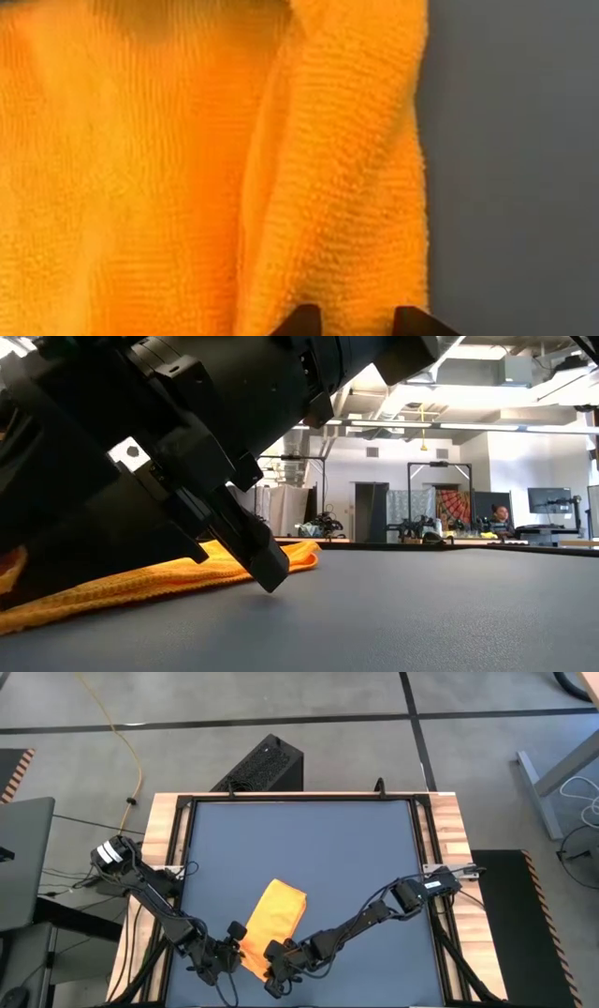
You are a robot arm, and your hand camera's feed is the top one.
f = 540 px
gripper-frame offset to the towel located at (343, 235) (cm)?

The move that takes the tool tip to the towel located at (343, 235), in its own frame, is 0.2 centimeters left, 1.6 centimeters up and 1.3 centimeters forward.

